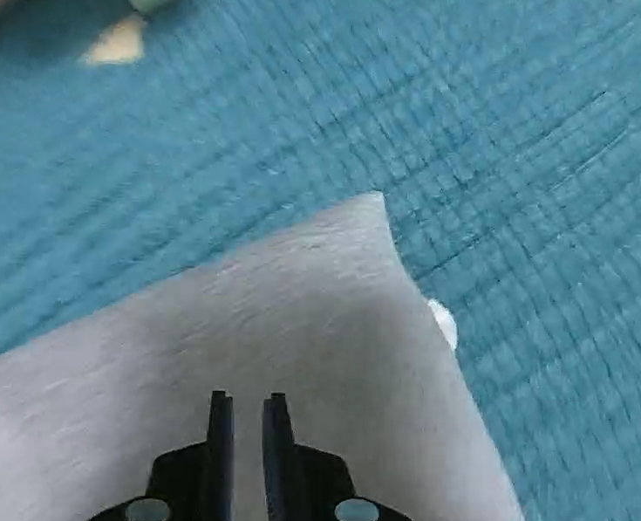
* **further back: the spot at (x=162, y=4) or the spot at (x=340, y=255):** the spot at (x=162, y=4)
* **closer to viewer the spot at (x=366, y=86) vs the spot at (x=514, y=459):** the spot at (x=514, y=459)
* **less depth (the spot at (x=43, y=134) vs the spot at (x=572, y=5)):** the spot at (x=572, y=5)
* **estimated depth of the spot at (x=617, y=433):** 16 cm
* **distance between the spot at (x=366, y=86) and the spot at (x=162, y=4):** 13 cm
